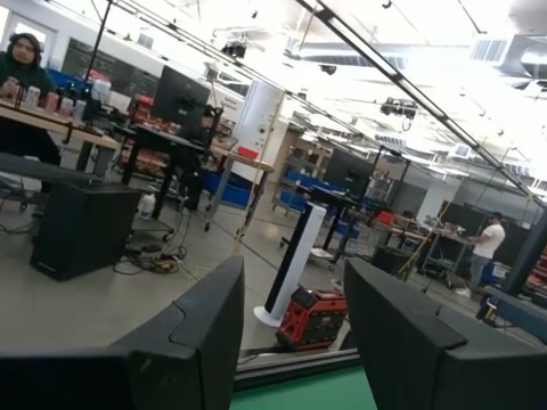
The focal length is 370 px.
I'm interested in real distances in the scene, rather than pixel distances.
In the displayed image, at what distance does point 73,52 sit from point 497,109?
474.1 cm

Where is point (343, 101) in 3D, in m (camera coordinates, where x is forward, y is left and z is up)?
(5.008, -0.938, 1.388)

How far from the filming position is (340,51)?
4.133 meters

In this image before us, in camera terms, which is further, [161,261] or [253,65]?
[253,65]

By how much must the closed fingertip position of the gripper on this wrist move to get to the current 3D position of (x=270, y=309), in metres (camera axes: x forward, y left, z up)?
(2.214, 0.027, -0.637)

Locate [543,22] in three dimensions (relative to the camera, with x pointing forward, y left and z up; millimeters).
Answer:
(2792, -2000, 1360)

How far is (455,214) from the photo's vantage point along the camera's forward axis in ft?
14.896

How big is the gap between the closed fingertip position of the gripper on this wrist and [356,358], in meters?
0.513

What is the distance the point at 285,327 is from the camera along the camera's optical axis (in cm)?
211.4

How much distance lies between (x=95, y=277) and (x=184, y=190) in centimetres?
129.5

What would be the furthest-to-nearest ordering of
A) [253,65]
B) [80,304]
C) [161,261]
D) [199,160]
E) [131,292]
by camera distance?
1. [253,65]
2. [199,160]
3. [161,261]
4. [131,292]
5. [80,304]

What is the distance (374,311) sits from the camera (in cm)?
8.4

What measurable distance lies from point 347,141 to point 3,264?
416.3cm

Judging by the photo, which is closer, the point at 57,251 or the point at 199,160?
the point at 57,251

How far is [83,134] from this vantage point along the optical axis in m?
1.719

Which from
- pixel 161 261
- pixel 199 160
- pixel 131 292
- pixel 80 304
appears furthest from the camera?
pixel 199 160

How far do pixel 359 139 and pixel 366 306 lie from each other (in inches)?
202.32

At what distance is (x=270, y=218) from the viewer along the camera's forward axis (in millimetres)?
5158

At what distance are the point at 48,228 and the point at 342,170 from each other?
8.486 feet

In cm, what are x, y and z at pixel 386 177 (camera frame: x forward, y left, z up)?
(490.1, -148.4, 36.7)

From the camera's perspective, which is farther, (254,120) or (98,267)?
(254,120)

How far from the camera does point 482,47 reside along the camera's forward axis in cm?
312.0

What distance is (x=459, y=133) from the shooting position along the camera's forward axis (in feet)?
14.426

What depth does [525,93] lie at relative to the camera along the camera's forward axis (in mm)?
3709

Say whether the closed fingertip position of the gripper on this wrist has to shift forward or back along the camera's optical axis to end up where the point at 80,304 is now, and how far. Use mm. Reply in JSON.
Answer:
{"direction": "forward", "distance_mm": 1641}

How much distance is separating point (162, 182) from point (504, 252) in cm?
363.7

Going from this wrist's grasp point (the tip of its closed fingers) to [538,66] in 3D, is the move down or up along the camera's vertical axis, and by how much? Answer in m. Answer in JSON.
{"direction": "up", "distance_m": 1.089}
